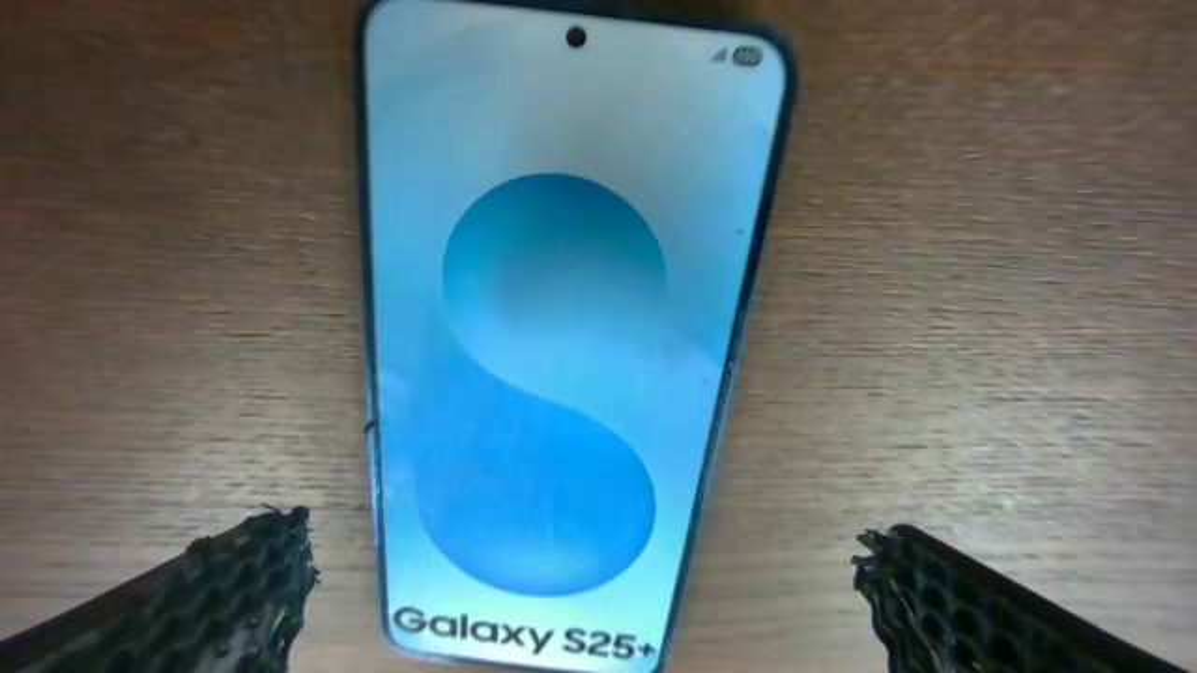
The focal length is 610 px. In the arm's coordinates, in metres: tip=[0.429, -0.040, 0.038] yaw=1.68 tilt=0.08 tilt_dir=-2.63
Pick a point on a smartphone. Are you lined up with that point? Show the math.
Smartphone: at (571, 129)
Spot straight below the gripper: (600, 428)
Error right in the image ≈ -0.006 m
Error up in the image ≈ 0.061 m
Image right, in the arm's axes = (cos(yaw), sin(yaw)) = (cos(1.68), sin(1.68)) = (-0.109, 0.994)
Image up, in the arm's axes = (-sin(yaw), cos(yaw)) = (-0.994, -0.109)
Move = error right × image right + error up × image up = -0.006 × (-0.109, 0.994) + 0.061 × (-0.994, -0.109) = (-0.060, -0.013) m
Target = tip + move = (0.429, -0.040) + (-0.060, -0.013) = (0.369, -0.053) m
Length of the move = √((-0.060)² + (-0.013)²) = 0.061 m
Lined up (within 0.02 m)? 0.061 ≥ 0.02, so no
